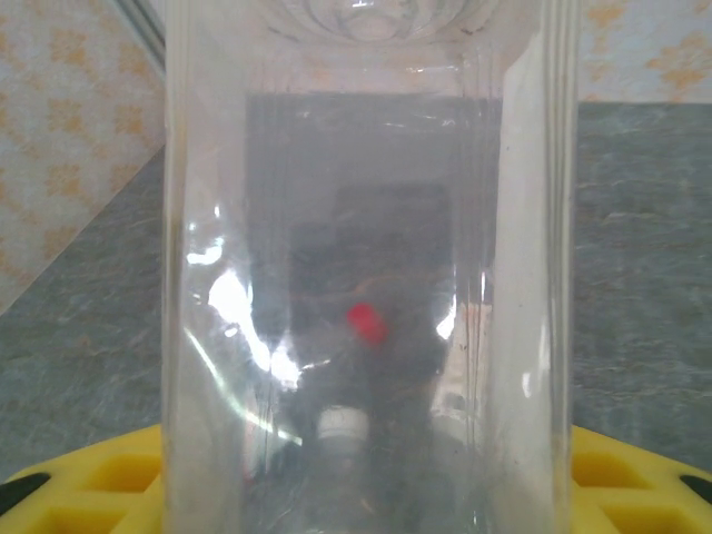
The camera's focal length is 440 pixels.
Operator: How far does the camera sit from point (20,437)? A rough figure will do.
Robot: 41 cm
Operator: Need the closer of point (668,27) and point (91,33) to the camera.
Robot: Point (668,27)
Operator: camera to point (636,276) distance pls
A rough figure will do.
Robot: 32 cm
